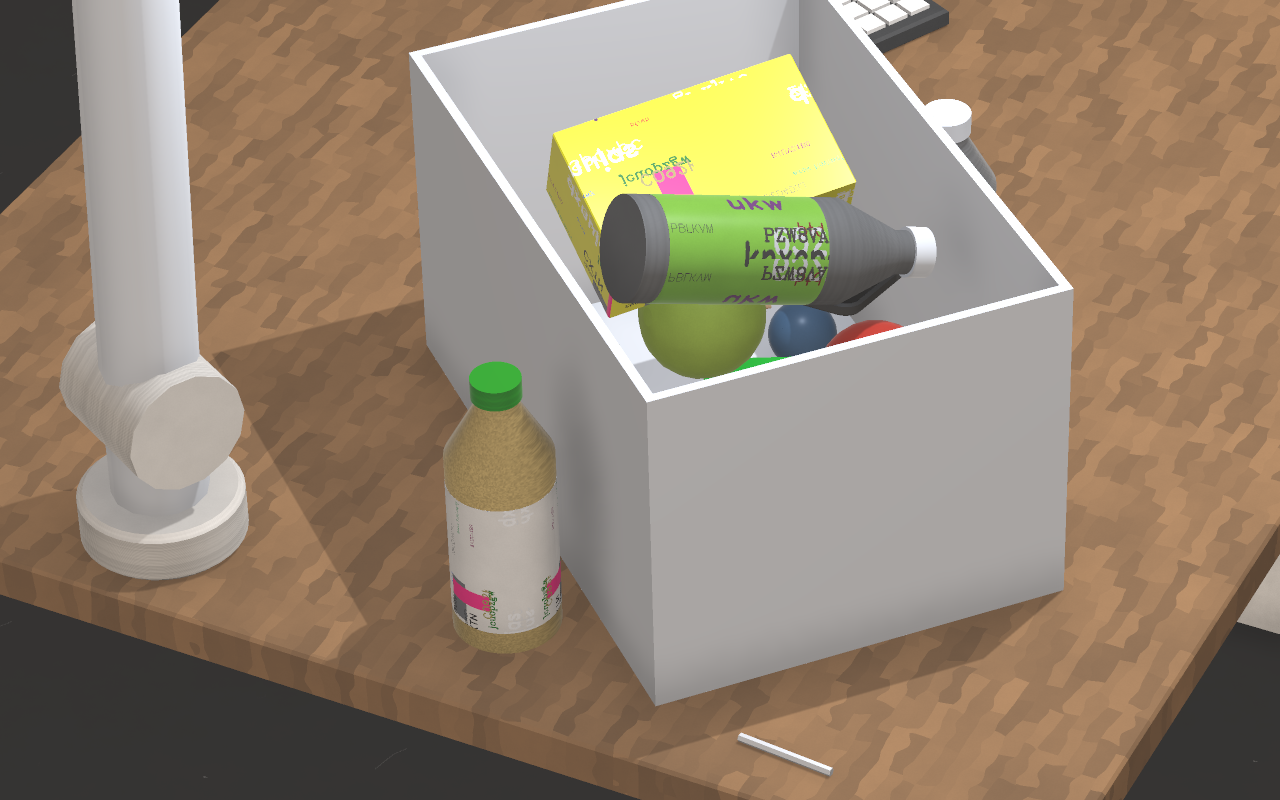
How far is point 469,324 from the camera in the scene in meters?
3.152

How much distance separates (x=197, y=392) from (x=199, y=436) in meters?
0.032

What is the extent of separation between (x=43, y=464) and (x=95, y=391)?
15.3cm

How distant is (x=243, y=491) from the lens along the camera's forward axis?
309.6 cm

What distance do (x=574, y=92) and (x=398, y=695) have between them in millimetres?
416

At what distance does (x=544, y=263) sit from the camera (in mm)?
2966

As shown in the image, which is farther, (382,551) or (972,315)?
(382,551)

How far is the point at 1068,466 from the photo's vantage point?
314.7 cm

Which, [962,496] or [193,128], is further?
[193,128]

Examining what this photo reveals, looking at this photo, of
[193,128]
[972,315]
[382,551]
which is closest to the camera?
[972,315]

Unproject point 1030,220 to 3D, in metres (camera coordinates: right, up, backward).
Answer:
(0.253, 0.116, -3.352)

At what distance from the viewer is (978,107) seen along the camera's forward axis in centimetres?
345.7

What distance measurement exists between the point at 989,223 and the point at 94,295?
520 millimetres

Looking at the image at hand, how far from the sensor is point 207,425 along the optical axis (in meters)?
3.036

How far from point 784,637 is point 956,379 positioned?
0.614 ft

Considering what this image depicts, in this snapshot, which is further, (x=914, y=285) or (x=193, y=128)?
(x=193, y=128)

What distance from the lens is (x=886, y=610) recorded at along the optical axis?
300.7 cm

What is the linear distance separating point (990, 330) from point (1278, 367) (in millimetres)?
367

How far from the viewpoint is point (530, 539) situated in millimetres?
2974

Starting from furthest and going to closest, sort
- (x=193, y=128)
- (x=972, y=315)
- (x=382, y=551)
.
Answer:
(x=193, y=128) > (x=382, y=551) > (x=972, y=315)

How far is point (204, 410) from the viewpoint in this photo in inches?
119.22

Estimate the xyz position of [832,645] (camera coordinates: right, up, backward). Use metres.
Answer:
(0.112, -0.142, -3.006)

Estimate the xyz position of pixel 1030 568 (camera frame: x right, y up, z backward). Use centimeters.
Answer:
(22.9, -9.9, -303.3)
